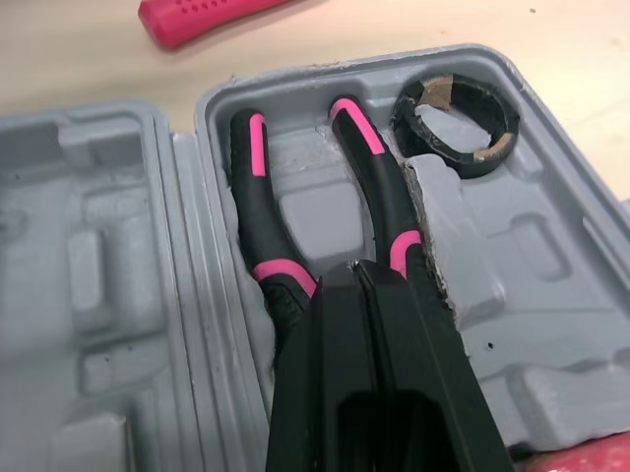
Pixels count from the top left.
**One statement says the black tape roll at column 473, row 97 is right of the image centre; another says it is left. Which should be rejected, the first or the second?**
the second

**When the black tape roll at column 473, row 97 and the black-and-pink pliers at column 274, row 260 are slid together sideways, which edge of the black tape roll at column 473, row 97 makes contact, right or left?**
left

**If you convert top-origin pixel y to y-up coordinates using y' = height - y, which has the smaller y', the black tape roll at column 473, row 97 or the black-and-pink pliers at column 274, row 260?**
the black-and-pink pliers

**Which of the black-and-pink pliers at column 274, row 260 or the black tape roll at column 473, row 97 would a wiper moving downward from the image's top border reach sooner?**
the black tape roll

